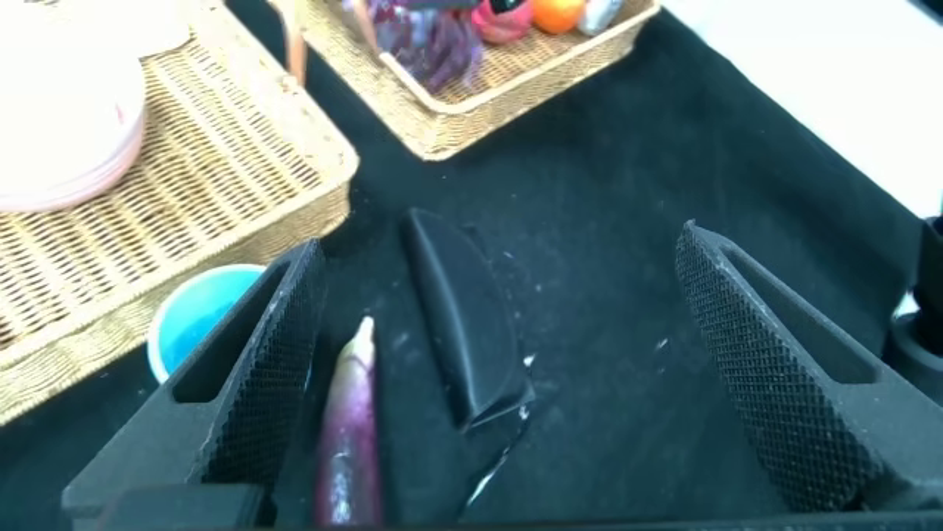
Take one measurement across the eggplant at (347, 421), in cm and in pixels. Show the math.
Real size ≈ 3.2 cm
Opposite edges: (323, 421), (374, 421)
Size in the image = 374 - 323 = 51 px
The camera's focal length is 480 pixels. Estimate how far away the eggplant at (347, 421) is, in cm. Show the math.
Distance = focal length · real size / size in the image = 480 · 3.2 / 51 = 30.1 cm
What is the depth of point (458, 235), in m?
0.40
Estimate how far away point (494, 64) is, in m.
0.55
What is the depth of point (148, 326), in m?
0.31
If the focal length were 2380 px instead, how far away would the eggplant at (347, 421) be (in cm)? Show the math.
Distance = focal length · real size / size in the image = 2380 · 3.2 / 51 = 149.3 cm
